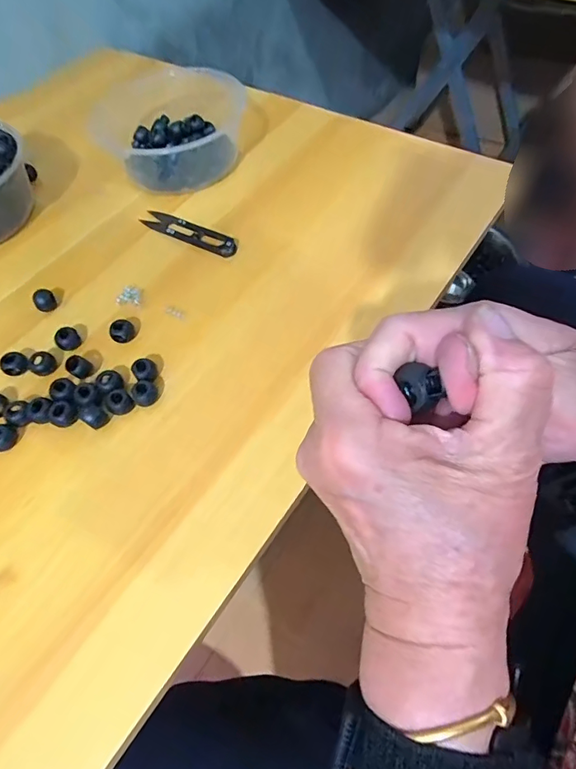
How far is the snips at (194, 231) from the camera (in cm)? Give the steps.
Endpoints: (142, 219), (234, 255)
Physical size ≈ 8.5 cm
Apparent size = √((234 - 142)² + (255 - 219)²) = 99 px
Focal length ≈ 440 px
Distance = focal length × physical size / apparent size = 440 × 8.5 / 99 = 37.8 cm
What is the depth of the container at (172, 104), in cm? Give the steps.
Endpoints: (89, 125), (241, 125)
Physical size ≈ 15.0 cm
Apparent size = 241 - 89 = 152 px
Distance = focal length × physical size / apparent size = 440 × 15.0 / 152 = 43.4 cm
